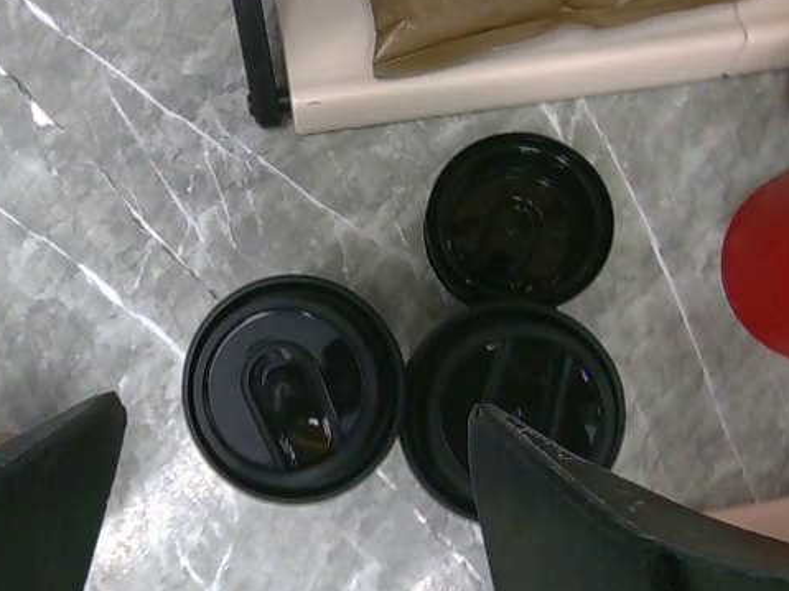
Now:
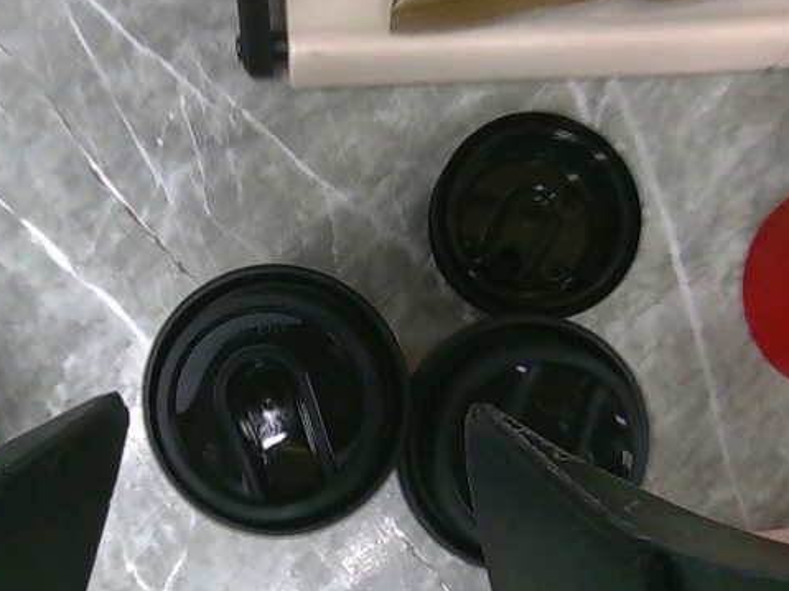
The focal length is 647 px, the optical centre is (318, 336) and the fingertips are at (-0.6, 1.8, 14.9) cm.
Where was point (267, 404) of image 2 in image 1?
[283, 390]
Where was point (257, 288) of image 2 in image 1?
[269, 296]
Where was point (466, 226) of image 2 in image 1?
[458, 238]
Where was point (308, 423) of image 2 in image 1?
[319, 403]
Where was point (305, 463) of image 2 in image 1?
[317, 436]
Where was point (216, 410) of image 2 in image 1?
[241, 399]
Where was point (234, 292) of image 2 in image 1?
[250, 301]
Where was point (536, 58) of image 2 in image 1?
[507, 88]
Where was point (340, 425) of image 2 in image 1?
[344, 401]
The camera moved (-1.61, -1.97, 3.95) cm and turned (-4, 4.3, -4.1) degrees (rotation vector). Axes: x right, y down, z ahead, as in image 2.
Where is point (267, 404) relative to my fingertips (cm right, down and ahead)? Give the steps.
Match in image 1: (283, 390)
Lens distortion: small
Without the rotation = (283, 390) rotated by (4, -4.3, 4.1) degrees = (232, 341)
Shift in y = 341 − 404 = -63 px
Pixels from centre = 341 − 336 = 5 px
Depth = (focal length × move down − pixels from centre × move ahead) / shift = (647 × (-1.97) − 5 × 3.95) / (-63) = (-1274.59 − 19.75) / (-63) = -1294.34 / (-63) = 20.5 cm
Right of the camera = (x − centre x) × depth / focal length = (267 − 318) × 20.5 / 647 = -1.6 cm
Down from the camera = (y − centre y) × depth / focal length = (404 − 336) × 20.5 / 647 = 2.2 cm
Offset = (right, down, depth) − fingertips = (-1.6, 2.2, 20.5) − (-0.6, 1.8, 14.9) = (-1.0, 0.4, 5.6) cm
Between the fingers? no
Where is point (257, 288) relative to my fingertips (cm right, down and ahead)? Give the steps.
Match in image 1: (269, 296)
Lens distortion: small
Without the rotation = (269, 296) rotated by (4, -4.3, 4.1) degrees = (224, 245)
Shift in y = 245 − 288 = -43 px
Pixels from centre = 245 − 336 = -91 px
Depth = (focal length × move down − pixels from centre × move ahead) / shift = (647 × (-1.97) − (-91) × 3.95) / (-43) = (-1274.59 − (-359.45)) / (-43) = -915.14 / (-43) = 21.3 cm
Right of the camera = (x − centre x) × depth / focal length = (257 − 318) × 21.3 / 647 = -2.0 cm
Down from the camera = (y − centre y) × depth / focal length = (288 − 336) × 21.3 / 647 = -1.6 cm
Offset = (right, down, depth) − fingertips = (-2.0, -1.6, 21.3) − (-0.6, 1.8, 14.9) = (-1.4, -3.4, 6.4) cm
Between the fingers? no
